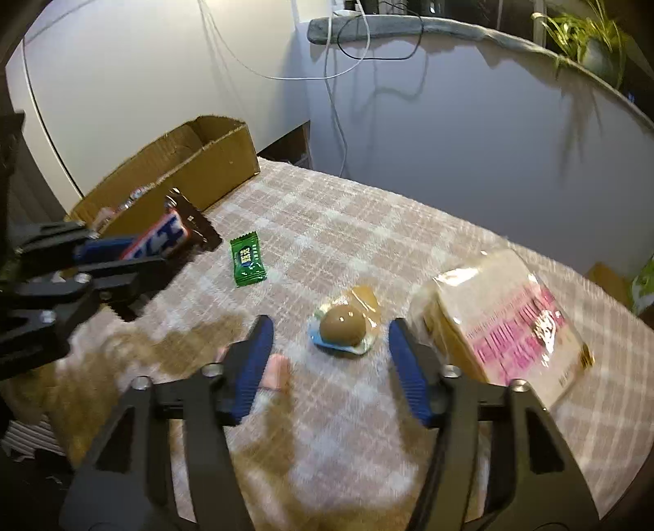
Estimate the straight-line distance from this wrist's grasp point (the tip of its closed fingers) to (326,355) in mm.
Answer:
28

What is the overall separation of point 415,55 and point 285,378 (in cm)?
61.9

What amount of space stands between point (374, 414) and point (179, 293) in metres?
0.17

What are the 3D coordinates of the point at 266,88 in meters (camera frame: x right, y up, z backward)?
(-0.154, 0.418, -0.508)

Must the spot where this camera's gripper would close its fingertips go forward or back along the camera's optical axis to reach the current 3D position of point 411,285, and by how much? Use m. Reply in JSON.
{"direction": "forward", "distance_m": 0.040}

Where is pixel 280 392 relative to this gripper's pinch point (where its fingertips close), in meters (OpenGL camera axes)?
(-0.030, -0.044, -0.004)

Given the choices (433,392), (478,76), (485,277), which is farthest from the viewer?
(478,76)

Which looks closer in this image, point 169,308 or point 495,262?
point 495,262

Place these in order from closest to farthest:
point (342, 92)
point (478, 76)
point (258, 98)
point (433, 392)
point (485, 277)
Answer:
point (433, 392)
point (485, 277)
point (478, 76)
point (258, 98)
point (342, 92)

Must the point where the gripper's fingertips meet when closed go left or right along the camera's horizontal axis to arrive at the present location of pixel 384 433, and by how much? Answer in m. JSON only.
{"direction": "right", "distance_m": 0.030}

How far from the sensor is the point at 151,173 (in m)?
0.30

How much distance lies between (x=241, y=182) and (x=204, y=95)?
31.3 cm

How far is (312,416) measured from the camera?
123 mm

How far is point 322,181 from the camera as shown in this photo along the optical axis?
255 millimetres

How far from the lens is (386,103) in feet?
1.75

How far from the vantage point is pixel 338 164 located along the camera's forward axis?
2.527 feet

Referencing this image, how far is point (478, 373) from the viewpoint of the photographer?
0.10m

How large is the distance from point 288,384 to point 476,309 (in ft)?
0.38

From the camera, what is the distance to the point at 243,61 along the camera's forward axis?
41.2cm

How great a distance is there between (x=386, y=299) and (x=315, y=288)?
1.96 inches

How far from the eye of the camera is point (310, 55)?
0.52m

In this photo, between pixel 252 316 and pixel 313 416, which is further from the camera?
pixel 252 316

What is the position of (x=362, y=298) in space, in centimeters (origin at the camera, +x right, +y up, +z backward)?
(2.2, -2.7, -16.4)

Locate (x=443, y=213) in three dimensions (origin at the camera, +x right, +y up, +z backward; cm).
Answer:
(10.4, 4.0, -21.1)

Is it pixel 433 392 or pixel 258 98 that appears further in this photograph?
pixel 258 98

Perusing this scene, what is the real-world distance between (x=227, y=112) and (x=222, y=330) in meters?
0.50

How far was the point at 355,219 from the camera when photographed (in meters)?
0.21
